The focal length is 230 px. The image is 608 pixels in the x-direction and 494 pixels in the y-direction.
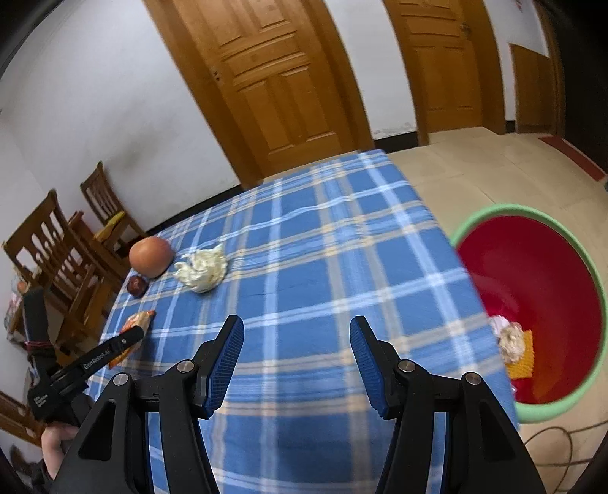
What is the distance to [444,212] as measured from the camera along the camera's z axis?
36.99 inches

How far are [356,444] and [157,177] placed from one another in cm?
189.0

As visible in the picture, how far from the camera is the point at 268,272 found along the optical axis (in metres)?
0.26

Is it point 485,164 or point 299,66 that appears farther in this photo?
point 299,66

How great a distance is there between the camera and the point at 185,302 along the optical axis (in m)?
0.28

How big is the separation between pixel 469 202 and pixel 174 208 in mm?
2006

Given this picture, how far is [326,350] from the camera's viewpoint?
0.17 metres

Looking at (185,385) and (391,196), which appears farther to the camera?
(391,196)

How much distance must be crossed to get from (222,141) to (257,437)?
159.8 centimetres

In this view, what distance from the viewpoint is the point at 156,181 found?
58.34 inches

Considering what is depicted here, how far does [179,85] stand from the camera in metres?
1.02

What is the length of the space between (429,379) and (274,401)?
5.21 inches

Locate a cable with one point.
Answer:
(570, 445)

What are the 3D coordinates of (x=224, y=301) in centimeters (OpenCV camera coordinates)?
(-8.3, 4.6, 25.1)

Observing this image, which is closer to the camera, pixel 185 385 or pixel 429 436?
pixel 429 436

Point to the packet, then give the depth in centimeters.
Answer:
(140, 320), 25.1 centimeters

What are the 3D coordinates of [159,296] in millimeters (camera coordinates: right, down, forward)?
(-209, 55, 306)

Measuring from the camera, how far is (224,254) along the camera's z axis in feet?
1.01

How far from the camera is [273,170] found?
1.76 metres
